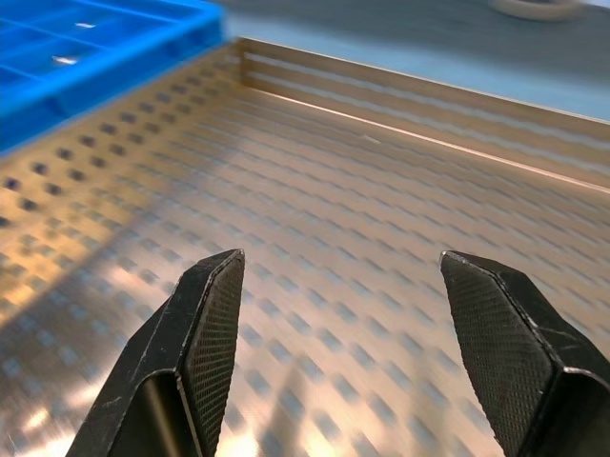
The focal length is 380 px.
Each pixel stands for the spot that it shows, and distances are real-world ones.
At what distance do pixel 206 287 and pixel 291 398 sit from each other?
0.088m

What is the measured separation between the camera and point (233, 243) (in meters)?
0.197

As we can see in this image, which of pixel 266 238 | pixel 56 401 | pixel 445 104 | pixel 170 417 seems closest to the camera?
pixel 170 417

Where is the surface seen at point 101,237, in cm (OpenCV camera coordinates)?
(-10.6, 0.5, 19.9)

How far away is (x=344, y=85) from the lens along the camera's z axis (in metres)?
0.272

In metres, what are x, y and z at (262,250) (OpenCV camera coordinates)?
(-0.019, 0.012, 0.193)

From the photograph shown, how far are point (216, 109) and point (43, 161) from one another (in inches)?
5.03

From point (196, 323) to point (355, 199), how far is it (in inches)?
6.42

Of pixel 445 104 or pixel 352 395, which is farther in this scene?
pixel 445 104

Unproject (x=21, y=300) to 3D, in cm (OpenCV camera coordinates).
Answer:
(-13.0, 3.4, 17.2)

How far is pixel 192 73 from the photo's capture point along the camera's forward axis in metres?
0.252

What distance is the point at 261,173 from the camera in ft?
0.773

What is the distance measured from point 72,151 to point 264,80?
0.156 meters

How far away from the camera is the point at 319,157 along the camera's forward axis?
9.66 inches

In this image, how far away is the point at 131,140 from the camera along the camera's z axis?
230 mm

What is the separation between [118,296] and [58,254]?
0.047 meters

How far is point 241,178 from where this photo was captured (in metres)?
0.232

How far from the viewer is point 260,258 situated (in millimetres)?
190

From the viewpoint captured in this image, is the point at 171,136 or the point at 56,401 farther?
the point at 171,136

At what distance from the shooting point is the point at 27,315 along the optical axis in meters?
0.166

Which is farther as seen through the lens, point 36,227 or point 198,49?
point 198,49

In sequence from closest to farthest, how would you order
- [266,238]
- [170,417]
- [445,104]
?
[170,417], [266,238], [445,104]

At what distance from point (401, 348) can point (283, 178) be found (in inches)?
4.84
